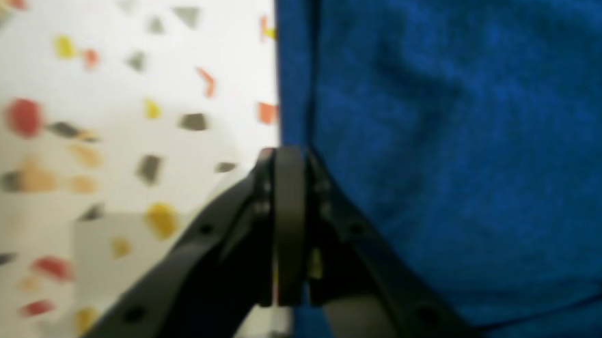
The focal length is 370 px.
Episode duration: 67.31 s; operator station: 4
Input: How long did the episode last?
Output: The episode lasted 67.31 s.
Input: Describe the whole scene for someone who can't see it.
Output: A dark blue piece of fabric with soft folds covers the right side of a pale surface scattered with colourful flecks in red, orange, yellow and grey. A black gripper reaches in from the bottom of the view, close to the fabric's edge. The picture is somewhat blurry.
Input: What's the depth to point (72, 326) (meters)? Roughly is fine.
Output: About 0.15 m from the camera.
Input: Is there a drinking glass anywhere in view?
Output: No, there is no drinking glass in view.
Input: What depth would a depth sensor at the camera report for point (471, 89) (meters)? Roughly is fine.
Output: 0.15 m.
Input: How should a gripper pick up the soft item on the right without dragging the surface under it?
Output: Pinch a raised fold, then lift.
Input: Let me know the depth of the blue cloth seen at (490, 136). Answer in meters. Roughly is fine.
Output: 0.15 m.
